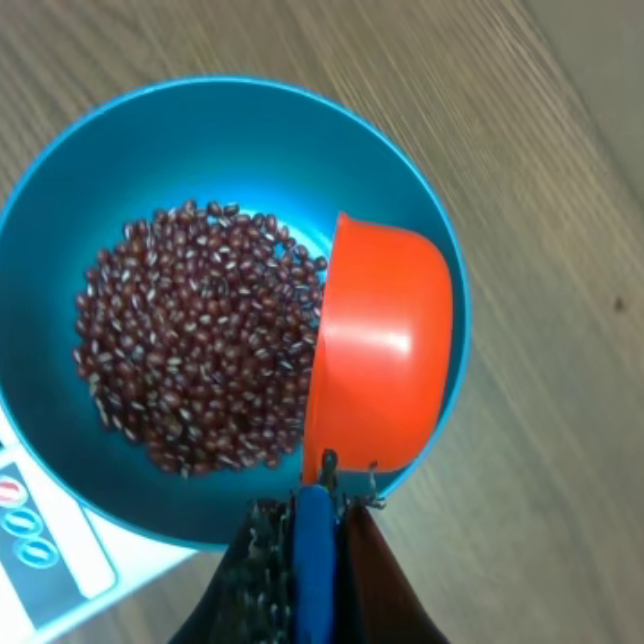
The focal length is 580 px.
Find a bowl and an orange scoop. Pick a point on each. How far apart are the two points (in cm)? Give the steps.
Bowl: pixel (228, 140), depth ≈ 24.0 cm
Orange scoop: pixel (387, 310), depth ≈ 12.2 cm
Gap across the image ≈ 9.0 cm
Depth gap = 24.0 − 12.2 = 11.8 cm
Total distance = √(gap across the image² + depth gap²) = √(9.0² + 11.8²) = 14.8 cm
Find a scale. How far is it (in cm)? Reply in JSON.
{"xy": [33, 560], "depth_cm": 24.2}
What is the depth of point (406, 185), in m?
0.229
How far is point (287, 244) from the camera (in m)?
0.269
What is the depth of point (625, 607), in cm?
32.2
